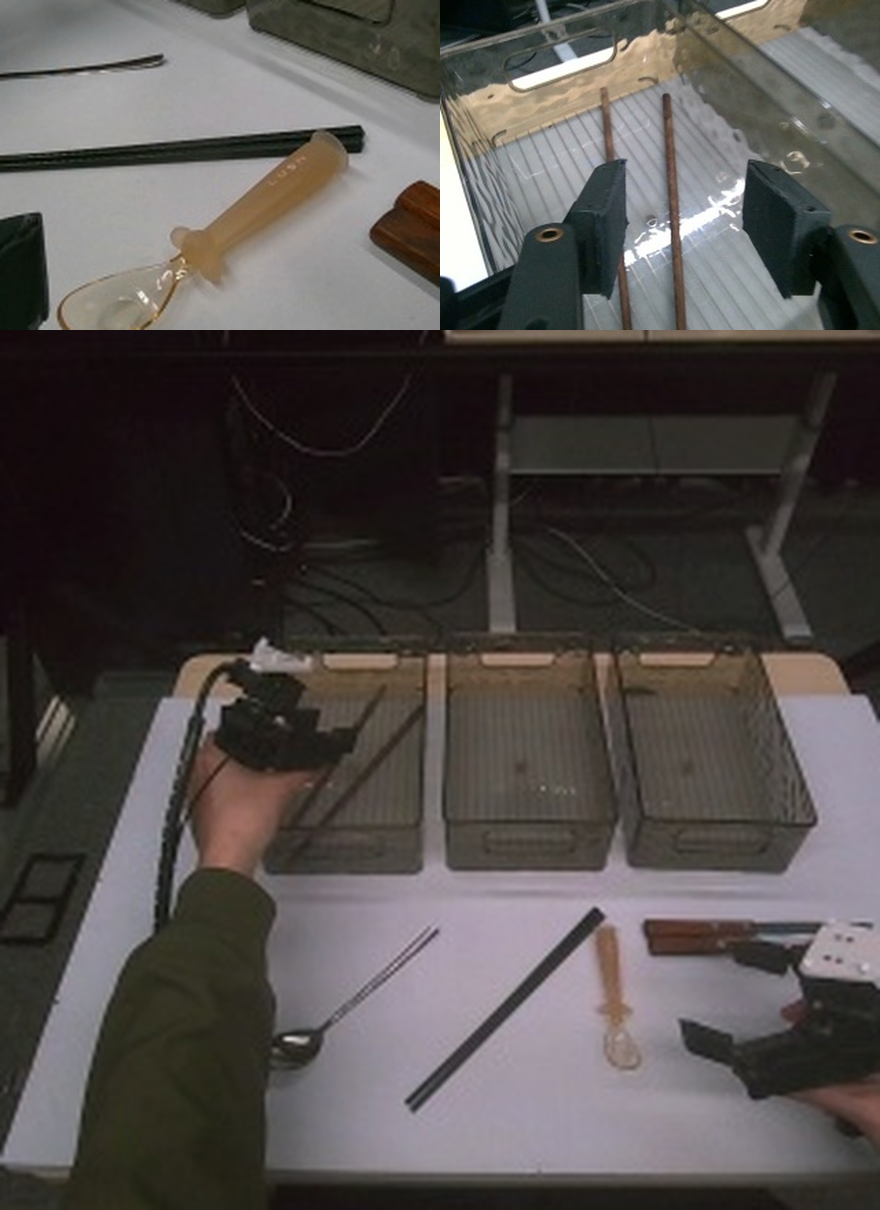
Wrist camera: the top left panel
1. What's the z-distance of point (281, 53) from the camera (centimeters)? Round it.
28 cm.
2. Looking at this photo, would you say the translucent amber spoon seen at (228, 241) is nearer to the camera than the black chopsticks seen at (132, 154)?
Yep.
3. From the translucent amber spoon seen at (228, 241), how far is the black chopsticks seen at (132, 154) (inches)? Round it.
3 in.
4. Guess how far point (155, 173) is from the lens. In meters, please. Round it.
0.22 m.
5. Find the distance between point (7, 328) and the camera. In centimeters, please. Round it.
7 cm.
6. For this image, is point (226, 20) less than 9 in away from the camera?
Nope.
